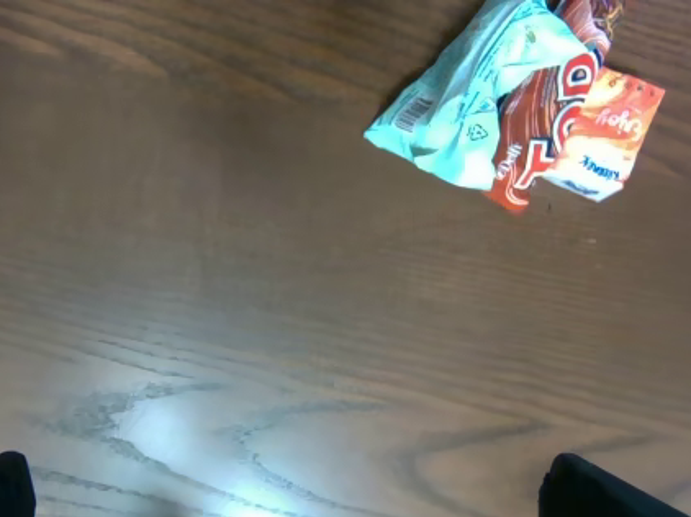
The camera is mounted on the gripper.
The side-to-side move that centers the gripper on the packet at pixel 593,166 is 0.183m to the right.
